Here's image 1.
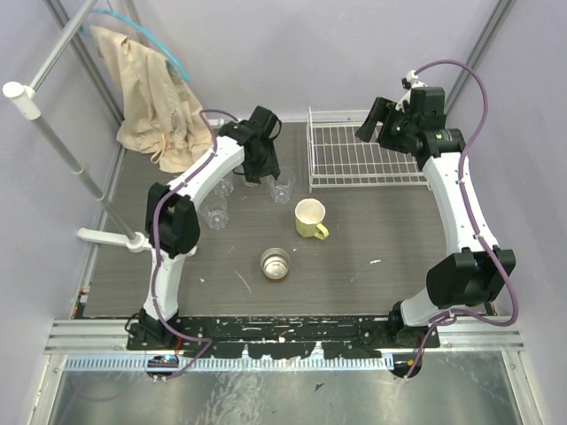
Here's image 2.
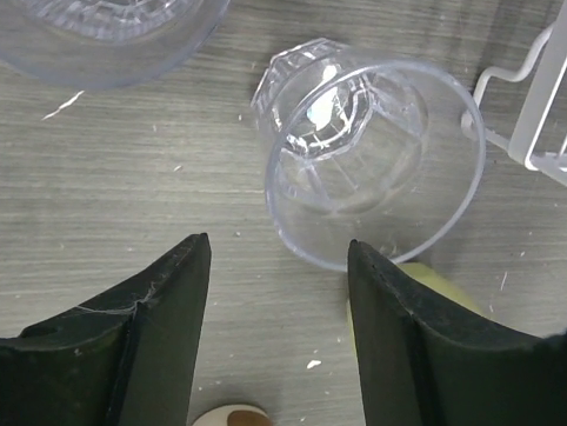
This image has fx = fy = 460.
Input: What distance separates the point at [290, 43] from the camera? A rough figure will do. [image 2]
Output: 22 cm
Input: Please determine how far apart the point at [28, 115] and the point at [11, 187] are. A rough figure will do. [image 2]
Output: 4 cm
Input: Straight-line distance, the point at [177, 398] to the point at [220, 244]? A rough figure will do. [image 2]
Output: 17 cm
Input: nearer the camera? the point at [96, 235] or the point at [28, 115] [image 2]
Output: The point at [28, 115]
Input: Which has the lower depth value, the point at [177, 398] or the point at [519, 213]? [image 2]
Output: The point at [177, 398]
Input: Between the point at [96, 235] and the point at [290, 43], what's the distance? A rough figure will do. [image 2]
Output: 15 cm
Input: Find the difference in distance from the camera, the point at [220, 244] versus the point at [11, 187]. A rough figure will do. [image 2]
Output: 4 cm
